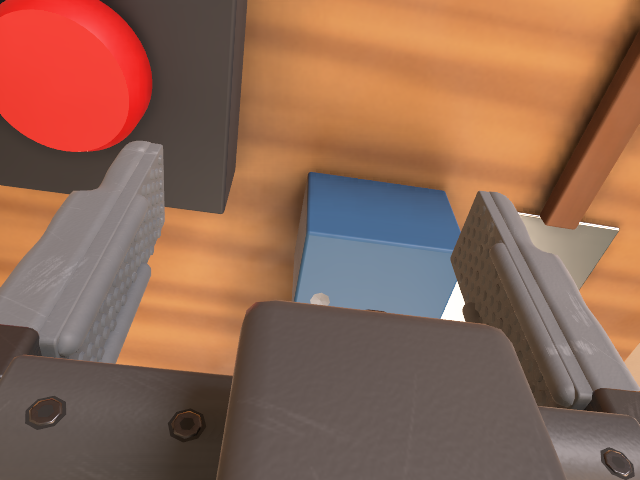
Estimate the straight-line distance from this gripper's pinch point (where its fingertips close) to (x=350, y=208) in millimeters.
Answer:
132

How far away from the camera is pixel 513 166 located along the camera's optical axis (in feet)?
1.032

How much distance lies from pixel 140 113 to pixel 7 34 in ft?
0.184

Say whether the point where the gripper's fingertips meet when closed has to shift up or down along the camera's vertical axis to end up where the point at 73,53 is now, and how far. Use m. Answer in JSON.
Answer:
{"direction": "up", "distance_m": 0.064}

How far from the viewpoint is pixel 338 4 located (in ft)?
0.845

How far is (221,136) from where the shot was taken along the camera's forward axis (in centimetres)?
24.7

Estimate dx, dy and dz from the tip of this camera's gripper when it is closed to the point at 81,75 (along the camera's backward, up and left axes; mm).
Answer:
(-49, 57, 98)

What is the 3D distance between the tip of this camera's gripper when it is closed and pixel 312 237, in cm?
10.7

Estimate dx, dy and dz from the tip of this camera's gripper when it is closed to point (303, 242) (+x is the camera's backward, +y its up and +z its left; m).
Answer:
(-0.117, -0.012, 0.008)

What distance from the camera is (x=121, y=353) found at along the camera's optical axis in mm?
419

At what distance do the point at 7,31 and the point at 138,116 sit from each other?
0.056 metres

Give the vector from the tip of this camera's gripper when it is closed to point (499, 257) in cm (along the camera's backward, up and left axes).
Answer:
(2.9, -1.5, -4.7)

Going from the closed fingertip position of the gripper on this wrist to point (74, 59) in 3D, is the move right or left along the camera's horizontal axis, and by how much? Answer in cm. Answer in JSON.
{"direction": "left", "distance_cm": 9.9}

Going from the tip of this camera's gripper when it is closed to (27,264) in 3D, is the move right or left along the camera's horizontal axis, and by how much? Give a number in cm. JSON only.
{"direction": "left", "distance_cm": 5.6}

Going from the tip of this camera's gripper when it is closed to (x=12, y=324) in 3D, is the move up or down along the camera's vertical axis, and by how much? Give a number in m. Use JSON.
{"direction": "down", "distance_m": 0.025}

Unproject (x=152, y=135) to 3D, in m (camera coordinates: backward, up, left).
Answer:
(-0.247, 0.051, 0.082)

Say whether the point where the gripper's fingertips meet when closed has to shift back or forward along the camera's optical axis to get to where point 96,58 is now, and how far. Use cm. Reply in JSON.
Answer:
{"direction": "forward", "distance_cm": 4.5}

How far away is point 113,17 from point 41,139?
0.063 meters

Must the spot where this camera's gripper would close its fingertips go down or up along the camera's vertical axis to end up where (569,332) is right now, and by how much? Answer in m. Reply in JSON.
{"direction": "down", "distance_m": 0.031}

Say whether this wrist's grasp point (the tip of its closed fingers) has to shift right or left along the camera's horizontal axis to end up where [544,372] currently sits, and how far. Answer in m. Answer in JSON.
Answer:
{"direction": "right", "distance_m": 0.046}
